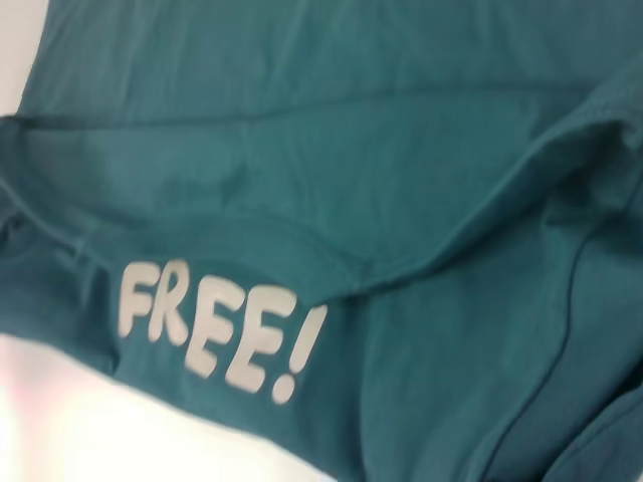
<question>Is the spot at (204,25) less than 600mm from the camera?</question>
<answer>Yes</answer>
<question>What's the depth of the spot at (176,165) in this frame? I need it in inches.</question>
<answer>Around 14.6in</answer>
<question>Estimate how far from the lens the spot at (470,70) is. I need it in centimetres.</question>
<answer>Around 27.5cm</answer>
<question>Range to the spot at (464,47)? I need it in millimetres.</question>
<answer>Around 279mm</answer>
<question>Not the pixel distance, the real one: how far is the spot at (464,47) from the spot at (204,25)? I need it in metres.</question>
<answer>Around 0.188m</answer>
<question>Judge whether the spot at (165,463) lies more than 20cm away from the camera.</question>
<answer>Yes</answer>
